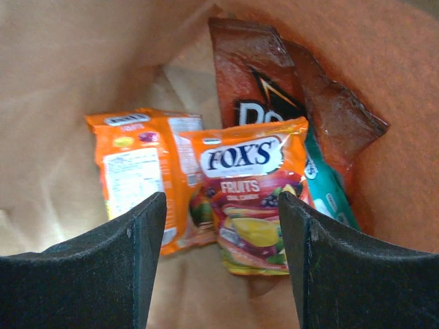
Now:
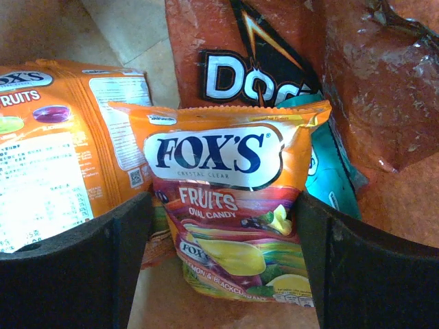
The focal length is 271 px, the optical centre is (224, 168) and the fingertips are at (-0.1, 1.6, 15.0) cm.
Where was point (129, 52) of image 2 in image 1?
[192, 103]
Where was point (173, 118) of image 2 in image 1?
[219, 139]
